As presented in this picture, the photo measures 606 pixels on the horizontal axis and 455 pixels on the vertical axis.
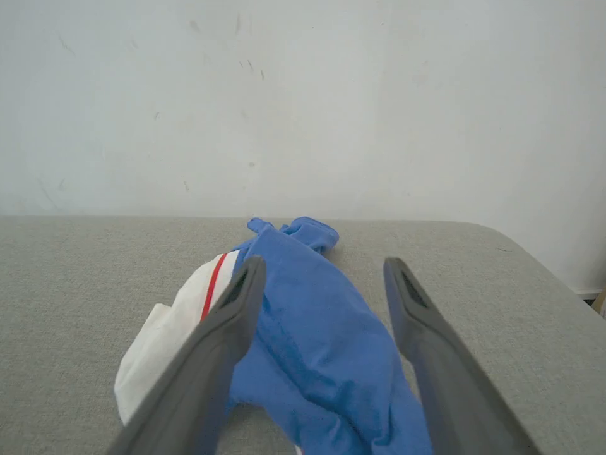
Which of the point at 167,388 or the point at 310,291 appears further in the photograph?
the point at 310,291

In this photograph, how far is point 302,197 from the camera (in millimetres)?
628

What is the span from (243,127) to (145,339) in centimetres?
40.3

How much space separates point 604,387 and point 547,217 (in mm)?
529

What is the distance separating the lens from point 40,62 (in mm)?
497

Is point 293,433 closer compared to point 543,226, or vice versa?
point 293,433

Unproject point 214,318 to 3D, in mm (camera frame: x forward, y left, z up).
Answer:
(84, 23, -24)

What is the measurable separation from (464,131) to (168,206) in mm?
586

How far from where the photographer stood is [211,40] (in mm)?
484

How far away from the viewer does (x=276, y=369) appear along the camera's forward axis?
0.206 metres

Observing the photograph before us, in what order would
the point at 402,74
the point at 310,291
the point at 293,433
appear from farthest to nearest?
1. the point at 402,74
2. the point at 310,291
3. the point at 293,433

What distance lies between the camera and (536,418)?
0.216m

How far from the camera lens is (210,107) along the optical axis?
537mm

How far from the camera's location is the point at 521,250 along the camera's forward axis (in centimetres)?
44.7

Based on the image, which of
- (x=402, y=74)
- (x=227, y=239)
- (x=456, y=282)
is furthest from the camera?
(x=402, y=74)

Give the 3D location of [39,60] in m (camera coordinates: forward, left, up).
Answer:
(0.495, 0.413, 0.262)

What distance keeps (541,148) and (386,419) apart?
0.634 metres

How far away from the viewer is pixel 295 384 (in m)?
0.201

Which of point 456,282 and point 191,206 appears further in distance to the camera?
point 191,206

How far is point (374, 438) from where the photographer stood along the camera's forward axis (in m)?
0.171

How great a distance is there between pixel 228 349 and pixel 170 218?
43.7 centimetres

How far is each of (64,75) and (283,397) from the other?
0.598 m

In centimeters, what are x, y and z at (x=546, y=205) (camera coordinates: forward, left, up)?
(63.8, -53.5, 4.8)
